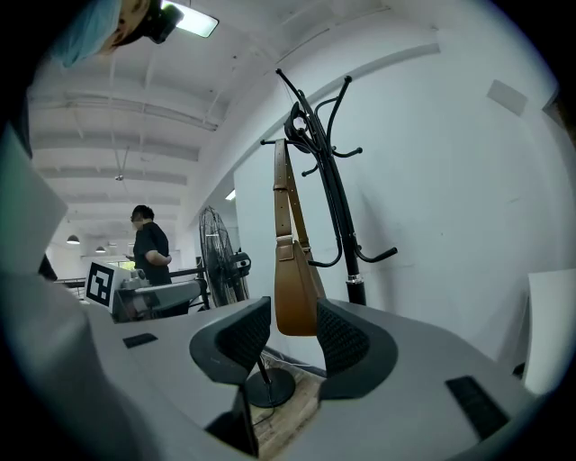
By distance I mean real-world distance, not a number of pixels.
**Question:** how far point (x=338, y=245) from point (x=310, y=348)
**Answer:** around 94.7 cm

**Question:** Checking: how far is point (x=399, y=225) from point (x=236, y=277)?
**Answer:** around 93.4 cm

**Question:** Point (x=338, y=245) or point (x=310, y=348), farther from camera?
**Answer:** point (x=310, y=348)

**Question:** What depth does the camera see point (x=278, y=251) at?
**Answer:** around 29.8 cm

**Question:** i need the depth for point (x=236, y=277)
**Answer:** around 77.9 cm

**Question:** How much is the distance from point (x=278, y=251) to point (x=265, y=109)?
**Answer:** around 151.7 cm

